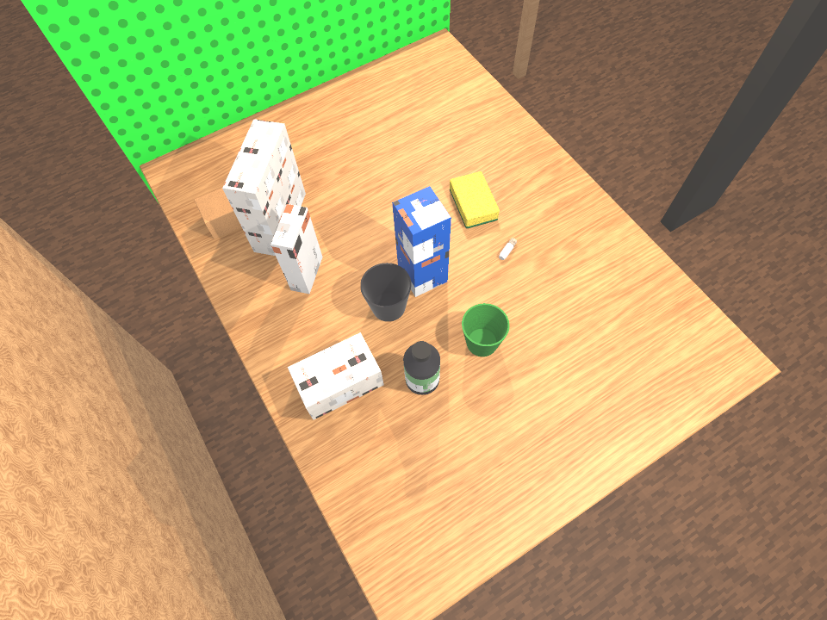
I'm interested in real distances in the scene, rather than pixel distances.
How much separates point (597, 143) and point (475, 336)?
1647 millimetres

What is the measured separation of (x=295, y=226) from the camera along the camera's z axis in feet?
3.191

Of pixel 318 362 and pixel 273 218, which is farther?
pixel 273 218

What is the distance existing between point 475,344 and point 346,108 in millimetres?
663

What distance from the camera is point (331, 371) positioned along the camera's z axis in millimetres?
952

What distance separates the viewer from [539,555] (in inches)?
66.61

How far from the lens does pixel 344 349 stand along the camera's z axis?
969mm

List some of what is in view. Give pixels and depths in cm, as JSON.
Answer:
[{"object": "plug", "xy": [507, 249], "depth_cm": 111.5}]

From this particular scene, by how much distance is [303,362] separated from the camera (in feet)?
3.149

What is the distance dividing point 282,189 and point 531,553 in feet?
4.133

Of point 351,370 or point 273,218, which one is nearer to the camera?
point 351,370

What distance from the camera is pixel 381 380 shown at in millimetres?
986

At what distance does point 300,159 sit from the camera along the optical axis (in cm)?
124.4

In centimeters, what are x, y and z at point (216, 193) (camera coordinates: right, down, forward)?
(-38.4, -22.7, 114.0)

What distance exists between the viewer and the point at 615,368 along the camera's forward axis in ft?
3.336

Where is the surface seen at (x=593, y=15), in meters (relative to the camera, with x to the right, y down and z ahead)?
(0.838, -1.376, 2.728)

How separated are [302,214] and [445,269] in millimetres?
269

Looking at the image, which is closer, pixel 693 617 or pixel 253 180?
pixel 253 180
